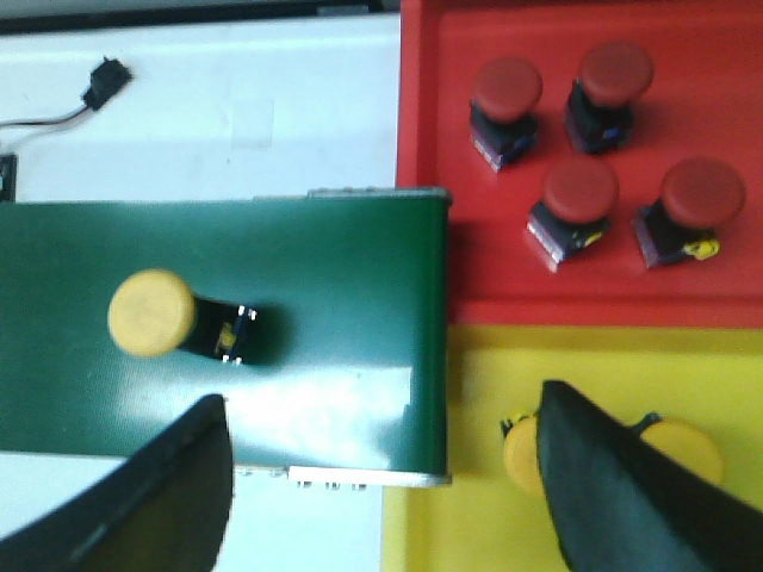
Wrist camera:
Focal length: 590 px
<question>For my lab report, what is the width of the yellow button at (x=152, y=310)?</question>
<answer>3.7 centimeters</answer>
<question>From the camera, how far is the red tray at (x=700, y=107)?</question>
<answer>Estimated at 37.7 centimeters.</answer>
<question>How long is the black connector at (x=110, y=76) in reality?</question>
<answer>3.9 centimeters or so.</answer>
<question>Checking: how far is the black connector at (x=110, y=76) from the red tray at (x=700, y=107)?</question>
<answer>Close to 41.2 centimeters.</answer>
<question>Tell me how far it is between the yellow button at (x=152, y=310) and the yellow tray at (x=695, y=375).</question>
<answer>Looks like 29.6 centimeters.</answer>
